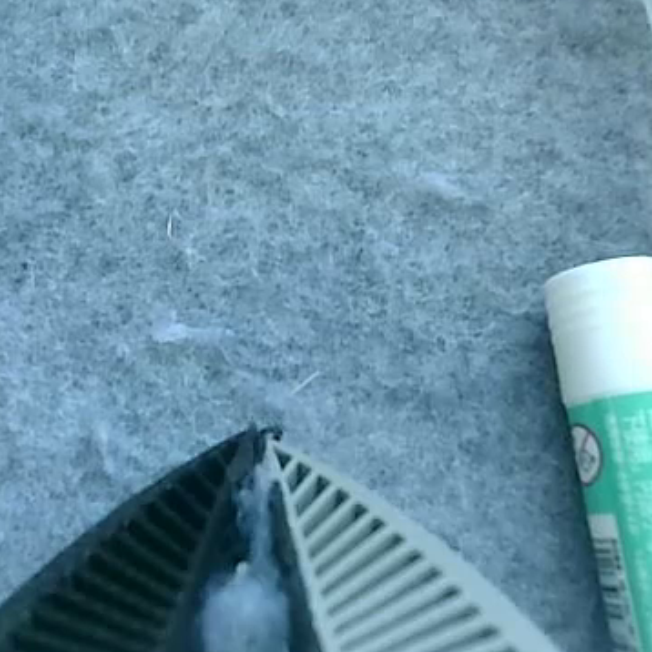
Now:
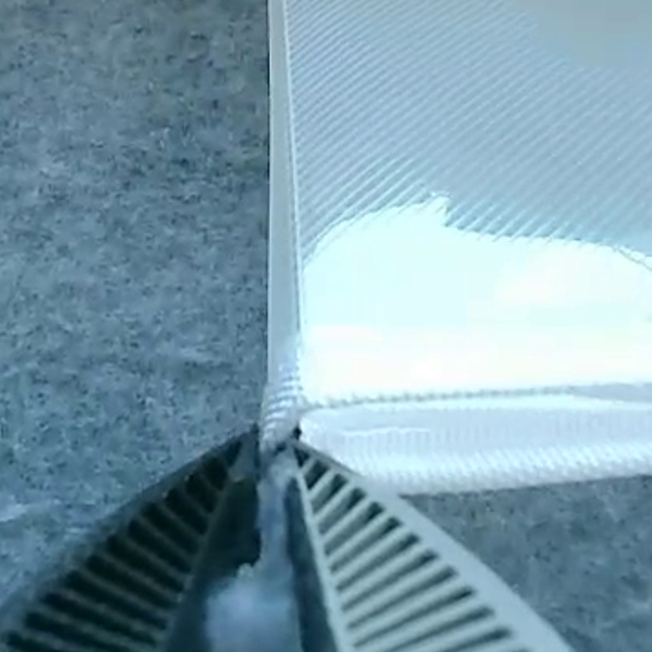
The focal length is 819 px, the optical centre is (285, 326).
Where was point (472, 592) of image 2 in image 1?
on the gripper
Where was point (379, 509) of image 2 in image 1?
on the gripper
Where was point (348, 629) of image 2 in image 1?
on the gripper
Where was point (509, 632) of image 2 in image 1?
on the gripper
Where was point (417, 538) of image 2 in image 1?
on the gripper
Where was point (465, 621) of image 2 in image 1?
on the gripper
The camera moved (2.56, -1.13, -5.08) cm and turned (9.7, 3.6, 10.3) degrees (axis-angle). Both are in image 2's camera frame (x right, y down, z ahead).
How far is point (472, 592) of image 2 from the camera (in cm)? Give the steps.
In image 1: it moves with the camera, so can't triangulate
Estimated depth ≈ 8.9 cm
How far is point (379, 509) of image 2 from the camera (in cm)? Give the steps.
In image 1: it moves with the camera, so can't triangulate
Estimated depth ≈ 10.4 cm
